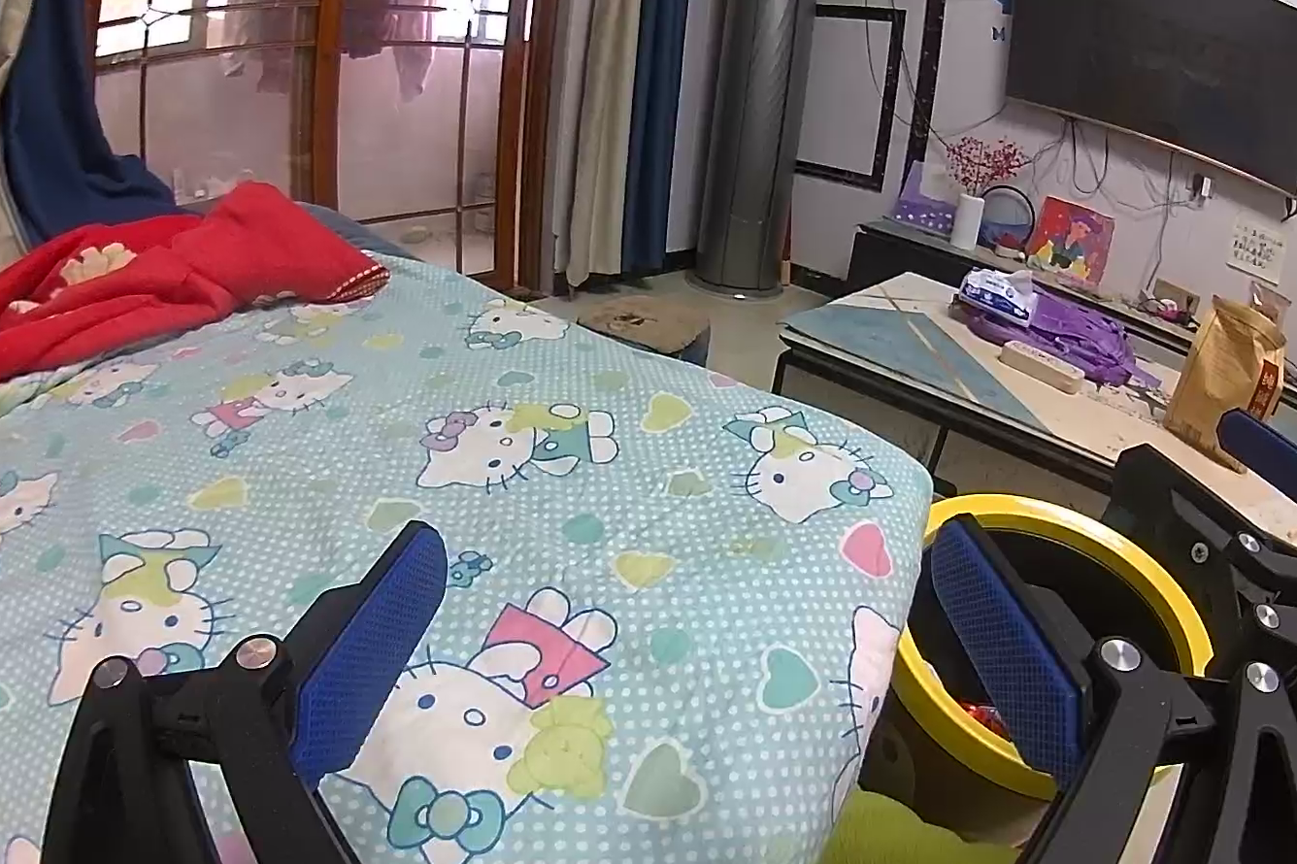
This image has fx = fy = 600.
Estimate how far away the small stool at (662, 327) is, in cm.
160.8
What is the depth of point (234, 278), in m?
0.45
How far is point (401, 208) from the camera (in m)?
1.88
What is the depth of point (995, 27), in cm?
185.0
